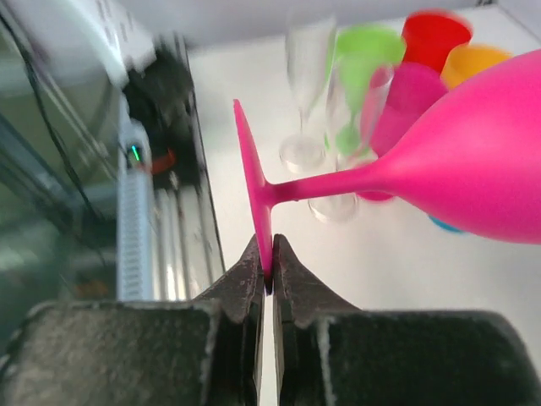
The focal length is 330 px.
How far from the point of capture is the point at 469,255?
0.418 meters

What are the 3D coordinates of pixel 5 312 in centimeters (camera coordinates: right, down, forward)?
(-84.2, 34.5, 102.9)

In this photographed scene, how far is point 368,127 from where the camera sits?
0.338m

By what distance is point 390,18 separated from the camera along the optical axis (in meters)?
0.778

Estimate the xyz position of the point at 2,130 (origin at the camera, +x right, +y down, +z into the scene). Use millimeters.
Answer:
(-601, -160, 724)

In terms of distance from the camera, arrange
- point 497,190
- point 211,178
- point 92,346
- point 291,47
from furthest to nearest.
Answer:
point 211,178, point 291,47, point 497,190, point 92,346

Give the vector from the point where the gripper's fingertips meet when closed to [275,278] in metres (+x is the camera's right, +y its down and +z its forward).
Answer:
(0.003, 0.005, -0.052)

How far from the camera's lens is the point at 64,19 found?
0.621m

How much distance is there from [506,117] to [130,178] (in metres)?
0.494

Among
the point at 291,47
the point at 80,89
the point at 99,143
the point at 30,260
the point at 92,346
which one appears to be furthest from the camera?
the point at 30,260

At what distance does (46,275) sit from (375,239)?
3.541 ft

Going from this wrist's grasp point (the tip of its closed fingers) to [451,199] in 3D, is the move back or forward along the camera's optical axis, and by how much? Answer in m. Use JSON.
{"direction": "back", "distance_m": 0.035}

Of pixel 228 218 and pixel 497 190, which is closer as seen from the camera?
pixel 497 190

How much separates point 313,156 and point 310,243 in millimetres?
145

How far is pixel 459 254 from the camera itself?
41.9 cm

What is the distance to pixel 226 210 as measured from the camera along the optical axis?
463 mm

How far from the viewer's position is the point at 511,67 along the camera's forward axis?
0.349 ft

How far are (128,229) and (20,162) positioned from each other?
57.1 cm

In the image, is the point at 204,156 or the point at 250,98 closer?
the point at 204,156

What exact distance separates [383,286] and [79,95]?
0.666 m

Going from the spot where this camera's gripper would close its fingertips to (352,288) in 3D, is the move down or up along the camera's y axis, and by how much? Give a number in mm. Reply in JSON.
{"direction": "down", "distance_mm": 87}

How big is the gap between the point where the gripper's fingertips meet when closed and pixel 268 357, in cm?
5.6

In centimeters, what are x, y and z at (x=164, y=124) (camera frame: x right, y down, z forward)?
(-14.7, -10.5, 44.4)

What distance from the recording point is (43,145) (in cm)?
78.2

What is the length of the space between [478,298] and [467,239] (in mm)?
78

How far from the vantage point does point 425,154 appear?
0.115 metres

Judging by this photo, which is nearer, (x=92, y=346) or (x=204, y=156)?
(x=92, y=346)
